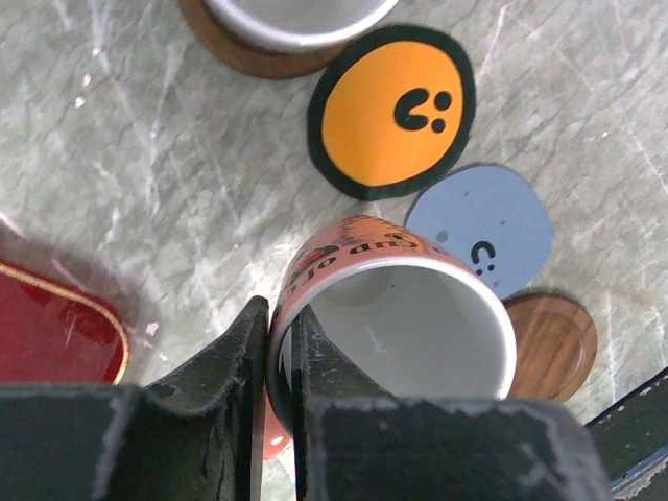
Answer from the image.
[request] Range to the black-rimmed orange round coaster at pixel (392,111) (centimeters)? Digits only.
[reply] 23
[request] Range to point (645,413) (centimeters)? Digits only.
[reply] 33
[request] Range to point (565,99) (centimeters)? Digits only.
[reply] 25
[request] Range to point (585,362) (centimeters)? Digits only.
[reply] 30
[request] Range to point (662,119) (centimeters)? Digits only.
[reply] 26
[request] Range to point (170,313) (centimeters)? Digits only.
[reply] 24
